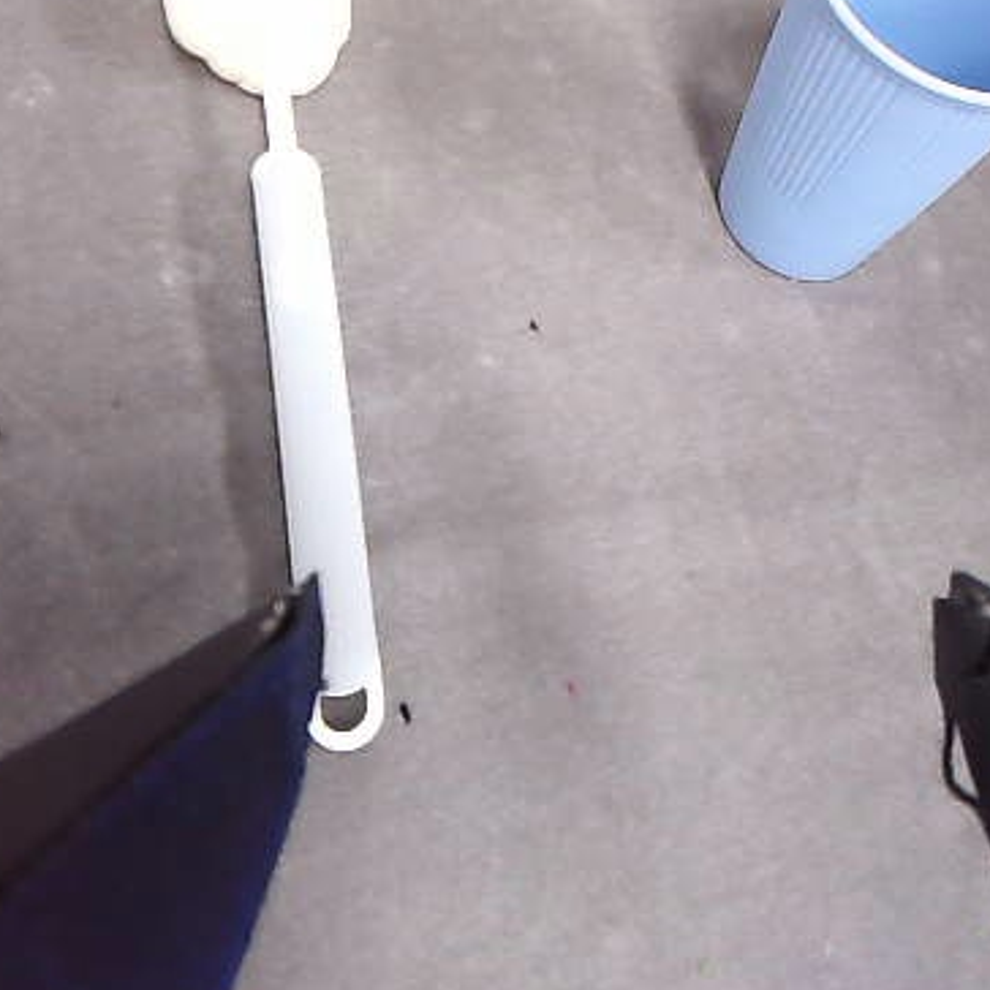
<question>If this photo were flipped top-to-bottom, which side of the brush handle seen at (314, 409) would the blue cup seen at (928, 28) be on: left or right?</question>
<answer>right</answer>
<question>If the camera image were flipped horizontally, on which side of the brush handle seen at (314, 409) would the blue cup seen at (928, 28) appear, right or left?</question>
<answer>left</answer>
